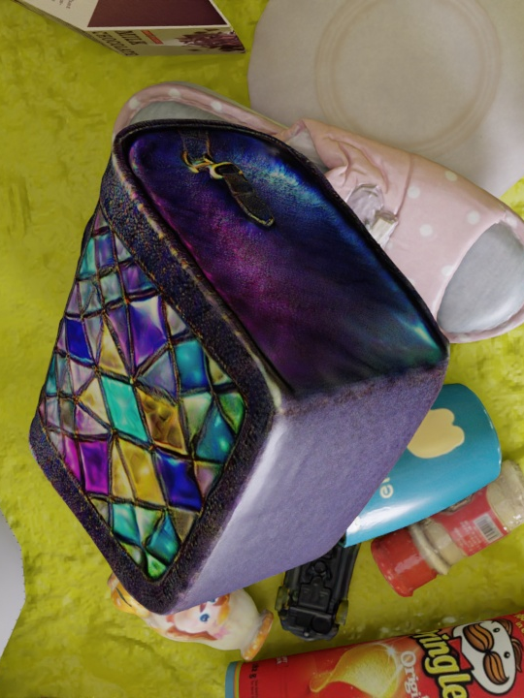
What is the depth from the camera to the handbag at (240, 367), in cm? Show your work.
Opposite edges: (175, 117), (175, 611)
Physical size across the view ≈ 26.8 cm
Size in pixels = 611 - 117 = 494 px
Focal length ≈ 890 px
Distance = focal length * physical size / size in pixels = 890 * 26.8 / 494 = 48.3 cm
